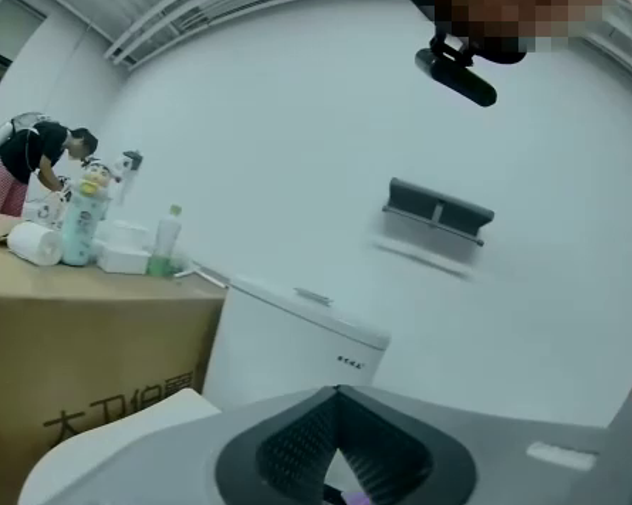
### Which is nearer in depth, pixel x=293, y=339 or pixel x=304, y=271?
The closer one is pixel x=293, y=339.

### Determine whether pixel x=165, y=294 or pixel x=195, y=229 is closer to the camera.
That would be pixel x=165, y=294.

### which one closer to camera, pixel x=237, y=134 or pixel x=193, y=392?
Pixel x=193, y=392 is the nearer one.

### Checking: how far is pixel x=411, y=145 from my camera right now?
Pixel x=411, y=145 sits about 25.7 inches away.

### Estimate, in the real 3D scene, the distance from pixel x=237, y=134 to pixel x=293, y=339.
My estimate is 37.2 inches.

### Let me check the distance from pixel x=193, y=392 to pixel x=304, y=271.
18.0 inches

